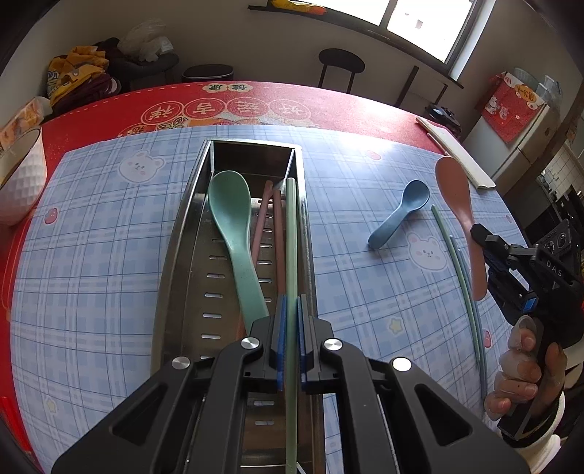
Operator: Given the spot at (458, 225) and the green spoon at (234, 226), return the one closer to the camera.
Robot: the green spoon at (234, 226)
Operator: Based on this photo, what's the distance between the blue spoon at (400, 214) and the spot at (458, 225)? A rough figure will do.
Robot: 15 cm
Operator: how far away is the steel utensil tray at (182, 233) from the green spoon at (234, 226)
A rough figure will do.
Robot: 4 cm
Operator: How do the red tablecloth at (254, 98) and the steel utensil tray at (182, 233) compare, which is closer to the camera?
Robot: the steel utensil tray
Operator: i need the depth for the blue spoon at (400, 214)
A rough figure will do.
Robot: 22 cm
Operator: How far is the green chopstick at (290, 237) located from the red tablecloth at (254, 98)? A rough figure will do.
Robot: 32 cm
Operator: Along the viewing direction, how far away is the green chopstick at (290, 237)? A rough figure will do.
Robot: 15 cm
